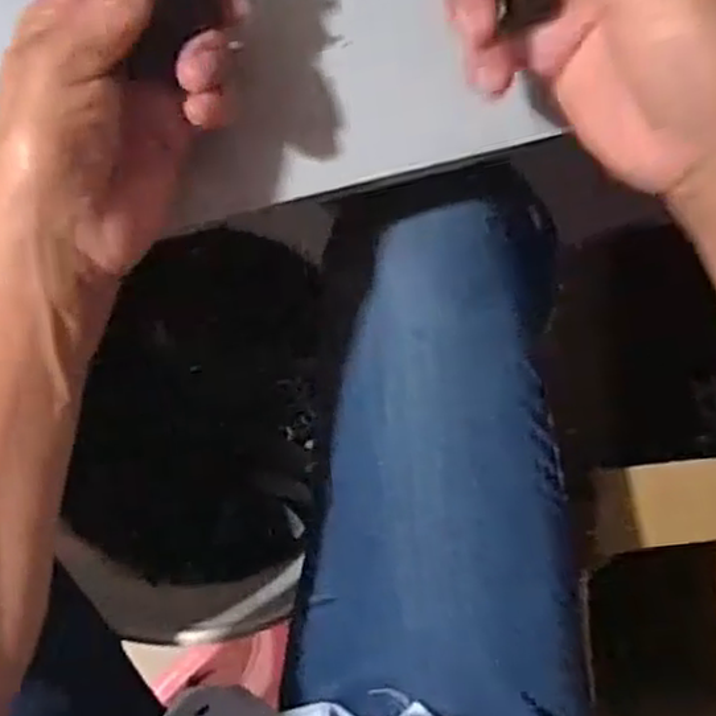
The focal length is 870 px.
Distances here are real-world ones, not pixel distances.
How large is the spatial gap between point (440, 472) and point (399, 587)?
62 mm

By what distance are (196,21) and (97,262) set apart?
91mm

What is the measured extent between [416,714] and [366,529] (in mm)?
90

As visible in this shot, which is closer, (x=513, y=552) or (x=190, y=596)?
(x=513, y=552)

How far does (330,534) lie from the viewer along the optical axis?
0.445 meters

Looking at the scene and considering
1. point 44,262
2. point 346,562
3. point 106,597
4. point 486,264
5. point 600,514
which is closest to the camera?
point 44,262

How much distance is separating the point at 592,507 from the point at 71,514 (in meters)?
0.357

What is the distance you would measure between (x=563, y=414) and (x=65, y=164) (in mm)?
342

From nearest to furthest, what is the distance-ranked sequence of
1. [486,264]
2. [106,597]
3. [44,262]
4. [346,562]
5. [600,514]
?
[44,262] → [486,264] → [346,562] → [600,514] → [106,597]

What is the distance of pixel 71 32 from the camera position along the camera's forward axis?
0.266m

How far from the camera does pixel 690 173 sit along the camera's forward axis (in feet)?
0.981

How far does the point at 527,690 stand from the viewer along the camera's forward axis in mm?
429

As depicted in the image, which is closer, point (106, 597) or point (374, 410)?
point (374, 410)

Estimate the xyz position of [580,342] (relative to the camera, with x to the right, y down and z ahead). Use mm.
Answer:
(116, -8, 510)

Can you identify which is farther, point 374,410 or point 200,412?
point 200,412

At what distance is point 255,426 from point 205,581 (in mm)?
128

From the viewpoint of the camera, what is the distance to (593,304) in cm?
50.4

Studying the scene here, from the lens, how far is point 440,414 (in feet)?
1.321

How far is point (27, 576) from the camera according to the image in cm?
29.8

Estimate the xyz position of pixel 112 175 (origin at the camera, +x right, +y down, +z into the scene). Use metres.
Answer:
(-0.079, -0.059, 0.274)

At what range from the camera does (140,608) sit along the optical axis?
64.9 centimetres

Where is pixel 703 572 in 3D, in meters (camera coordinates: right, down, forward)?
(0.230, 0.148, 0.659)

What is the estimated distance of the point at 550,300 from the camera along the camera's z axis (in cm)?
51.1
